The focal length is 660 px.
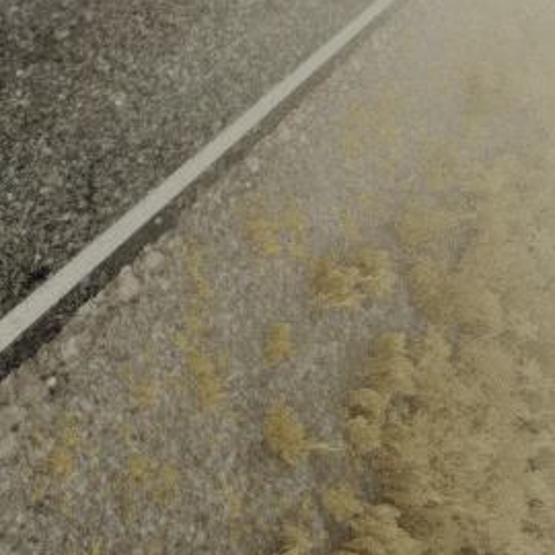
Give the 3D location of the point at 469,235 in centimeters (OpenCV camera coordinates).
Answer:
(256, -67, 970)

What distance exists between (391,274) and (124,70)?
147 inches

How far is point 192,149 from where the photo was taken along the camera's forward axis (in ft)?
20.2

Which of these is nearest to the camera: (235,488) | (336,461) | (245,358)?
(235,488)

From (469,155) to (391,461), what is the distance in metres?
5.26

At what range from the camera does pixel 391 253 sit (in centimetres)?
824

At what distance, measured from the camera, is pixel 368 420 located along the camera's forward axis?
6997 millimetres

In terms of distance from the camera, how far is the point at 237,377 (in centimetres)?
608

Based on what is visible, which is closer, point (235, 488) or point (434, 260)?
point (235, 488)

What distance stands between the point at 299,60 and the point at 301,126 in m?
0.84

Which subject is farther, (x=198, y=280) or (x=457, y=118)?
(x=457, y=118)

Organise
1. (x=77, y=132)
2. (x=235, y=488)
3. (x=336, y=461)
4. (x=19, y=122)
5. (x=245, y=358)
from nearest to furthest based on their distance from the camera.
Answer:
(x=19, y=122) → (x=77, y=132) → (x=235, y=488) → (x=245, y=358) → (x=336, y=461)

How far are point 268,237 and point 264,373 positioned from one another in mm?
1286

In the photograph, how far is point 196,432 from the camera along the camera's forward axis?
18.4 feet

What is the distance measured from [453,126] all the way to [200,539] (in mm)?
7281

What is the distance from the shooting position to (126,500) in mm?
5017

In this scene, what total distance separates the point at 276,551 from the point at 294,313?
2070mm

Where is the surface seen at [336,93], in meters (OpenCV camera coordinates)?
(0.73, -2.39, 8.42)

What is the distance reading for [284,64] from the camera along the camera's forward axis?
24.8 ft

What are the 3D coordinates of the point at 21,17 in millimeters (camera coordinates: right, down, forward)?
(-2159, -2192, 5030)

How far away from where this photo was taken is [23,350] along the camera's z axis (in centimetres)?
462

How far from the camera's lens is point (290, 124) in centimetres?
756

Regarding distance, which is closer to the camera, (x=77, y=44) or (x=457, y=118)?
(x=77, y=44)
